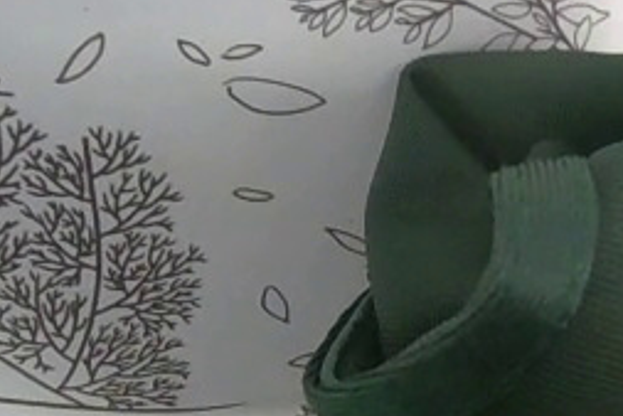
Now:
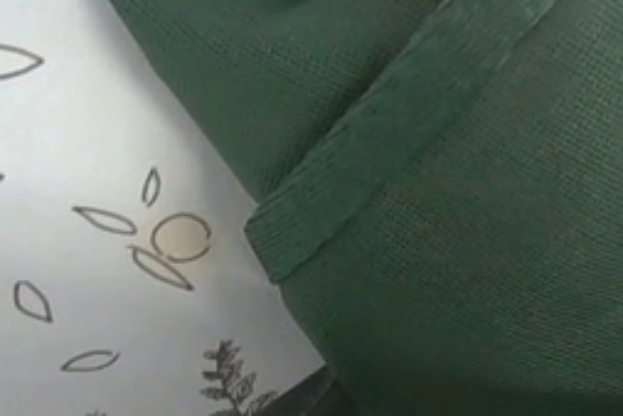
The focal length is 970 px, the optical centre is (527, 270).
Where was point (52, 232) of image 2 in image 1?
[304, 247]
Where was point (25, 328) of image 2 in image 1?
[266, 326]
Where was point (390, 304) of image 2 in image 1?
moved
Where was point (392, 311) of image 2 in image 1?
moved
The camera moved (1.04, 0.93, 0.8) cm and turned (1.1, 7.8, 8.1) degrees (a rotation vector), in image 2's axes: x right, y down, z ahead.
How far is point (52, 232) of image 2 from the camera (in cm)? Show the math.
In image 1: (304, 247)
Lens distortion: small
Corrected for the turn = (304, 247) rotated by (-1.1, -7.8, -8.1) degrees = (160, 308)
Disparity in x = 160 − 52 = 108 px
Pixels from centre = 160 − 527 = -367 px
Depth = (focal length × move right − pixels from centre × move ahead) / disparity = (970 × 1.04 − (-367) × 0.8) / 108 = (1008.8 − (-293.6)) / 108 = 1302.4 / 108 = 12.1 cm
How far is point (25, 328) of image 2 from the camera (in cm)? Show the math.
In image 1: (266, 326)
Lens distortion: small
Corrected for the turn = (266, 326) rotated by (-1.1, -7.8, -8.1) degrees = (131, 395)
Disparity in x = 131 − 25 = 106 px
Pixels from centre = 131 − 527 = -396 px
Depth = (focal length × move right − pixels from centre × move ahead) / disparity = (970 × 1.04 − (-396) × 0.8) / 106 = (1008.8 − (-316.8)) / 106 = 1325.6 / 106 = 12.5 cm
